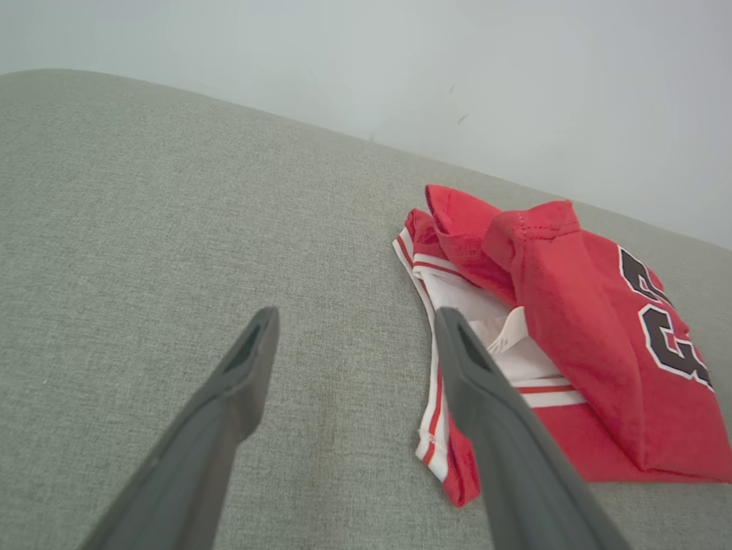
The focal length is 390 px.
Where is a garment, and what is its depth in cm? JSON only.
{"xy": [558, 299], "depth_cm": 17.6}
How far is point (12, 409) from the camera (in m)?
0.153
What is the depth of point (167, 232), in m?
0.231
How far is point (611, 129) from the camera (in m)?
0.574
